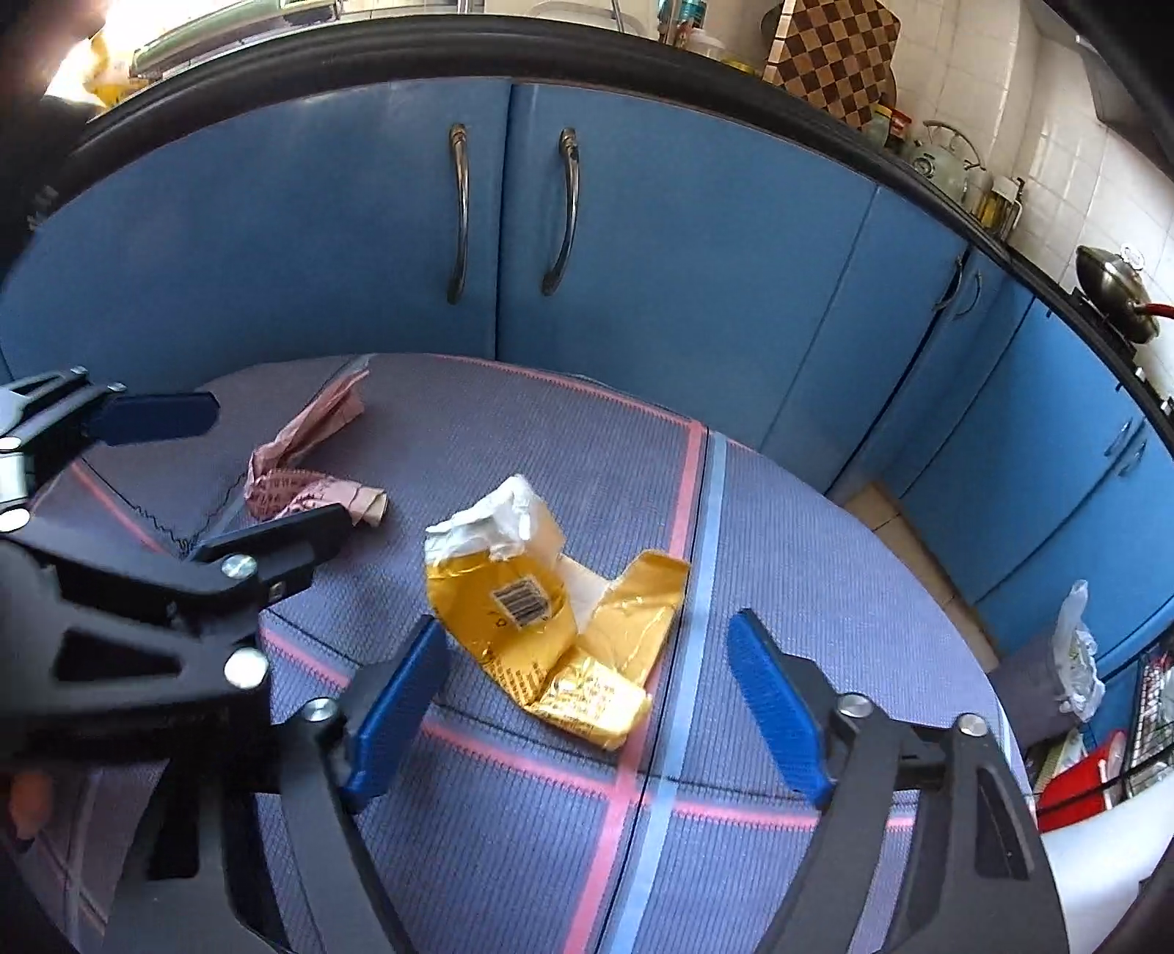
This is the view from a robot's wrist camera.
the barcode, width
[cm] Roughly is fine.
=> 1 cm
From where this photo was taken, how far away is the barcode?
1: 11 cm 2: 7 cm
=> 1: 11 cm
